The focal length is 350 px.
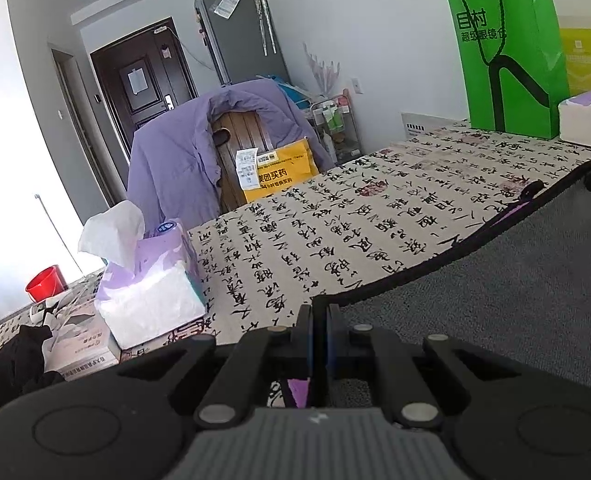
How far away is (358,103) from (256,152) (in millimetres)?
1350

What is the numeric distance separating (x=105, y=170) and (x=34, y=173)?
1497mm

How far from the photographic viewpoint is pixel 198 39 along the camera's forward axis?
151.97 inches

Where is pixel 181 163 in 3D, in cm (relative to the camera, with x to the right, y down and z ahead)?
(-29.9, -19.8, 85.7)

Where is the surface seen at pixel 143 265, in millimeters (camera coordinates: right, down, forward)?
(-144, 24, 304)

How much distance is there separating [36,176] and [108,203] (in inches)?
43.13

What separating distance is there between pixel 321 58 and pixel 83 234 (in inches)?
84.81

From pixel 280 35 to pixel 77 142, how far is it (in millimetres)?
2081

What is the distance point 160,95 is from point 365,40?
3.459m

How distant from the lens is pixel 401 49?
124.7 centimetres

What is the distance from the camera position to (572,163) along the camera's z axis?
13.15 inches

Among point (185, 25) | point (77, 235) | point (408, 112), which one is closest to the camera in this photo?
point (408, 112)

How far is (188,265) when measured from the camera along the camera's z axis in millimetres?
321

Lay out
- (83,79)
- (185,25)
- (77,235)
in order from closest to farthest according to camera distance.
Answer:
(77,235), (83,79), (185,25)

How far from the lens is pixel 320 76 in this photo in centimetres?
218.7

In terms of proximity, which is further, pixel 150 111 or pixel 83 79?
pixel 150 111

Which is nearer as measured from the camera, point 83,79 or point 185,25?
point 83,79

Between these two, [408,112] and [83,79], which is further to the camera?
[83,79]

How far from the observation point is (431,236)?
0.316 meters

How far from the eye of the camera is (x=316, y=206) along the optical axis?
464 mm

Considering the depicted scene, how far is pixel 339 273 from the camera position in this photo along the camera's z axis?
1.043 ft

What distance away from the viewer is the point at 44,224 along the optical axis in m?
2.174

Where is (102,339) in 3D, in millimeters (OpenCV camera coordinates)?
(-192, 99, 296)
